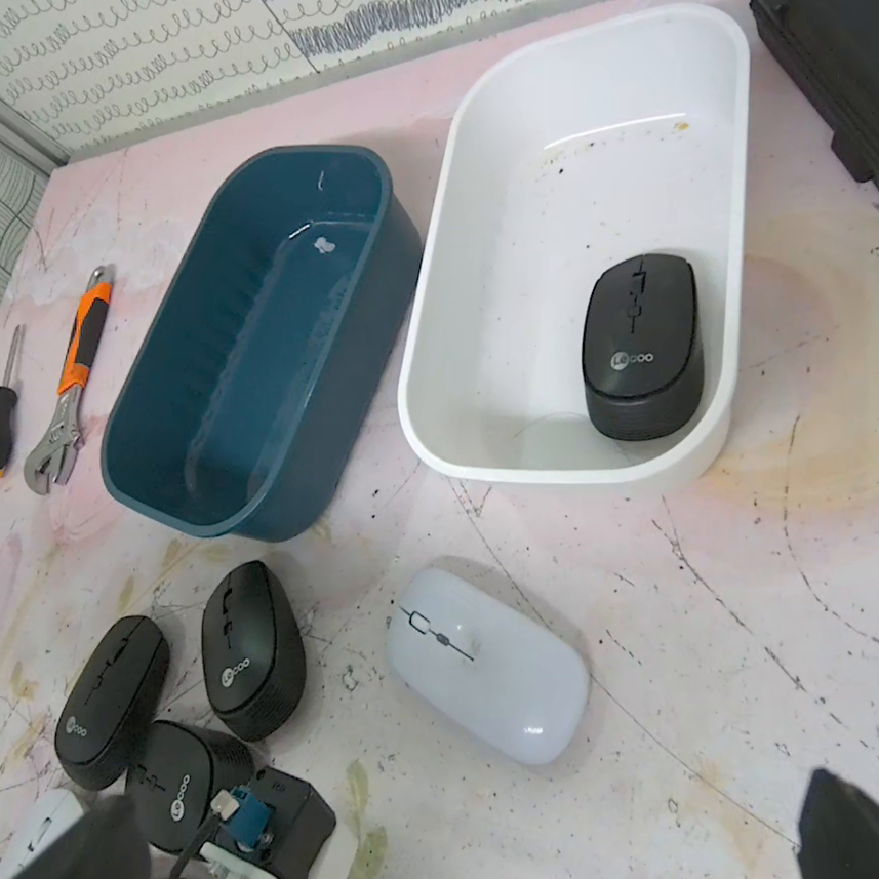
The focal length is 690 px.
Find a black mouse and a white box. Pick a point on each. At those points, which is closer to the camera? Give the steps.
Black mouse: at (639, 342), depth ≈ 34.0 cm
White box: at (559, 100), depth ≈ 41.3 cm
Comparison: 34.0 < 41.3
Closer: black mouse
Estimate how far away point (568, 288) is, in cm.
40.1
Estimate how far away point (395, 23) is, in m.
0.569
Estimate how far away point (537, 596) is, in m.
0.351
